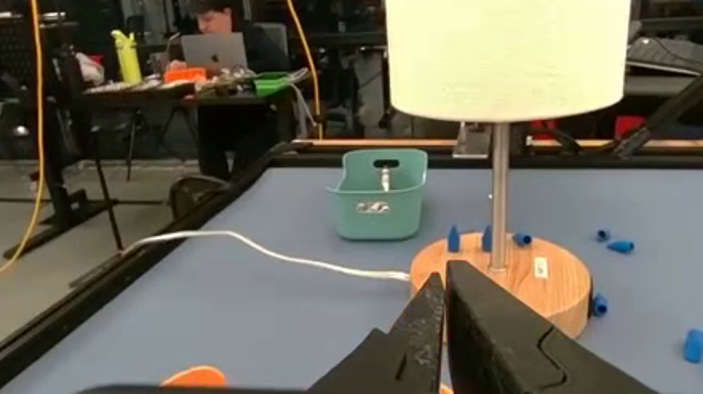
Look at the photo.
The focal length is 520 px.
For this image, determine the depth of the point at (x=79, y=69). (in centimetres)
Approximately 226.9 cm.
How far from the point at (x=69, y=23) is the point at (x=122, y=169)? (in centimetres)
Approximately 169.1 cm.
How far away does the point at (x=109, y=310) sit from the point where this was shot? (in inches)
Approximately 17.7 in.
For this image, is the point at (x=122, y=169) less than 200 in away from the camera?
Yes.
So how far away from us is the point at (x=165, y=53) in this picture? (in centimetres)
Approximately 250.7 cm.
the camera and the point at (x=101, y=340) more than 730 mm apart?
No.
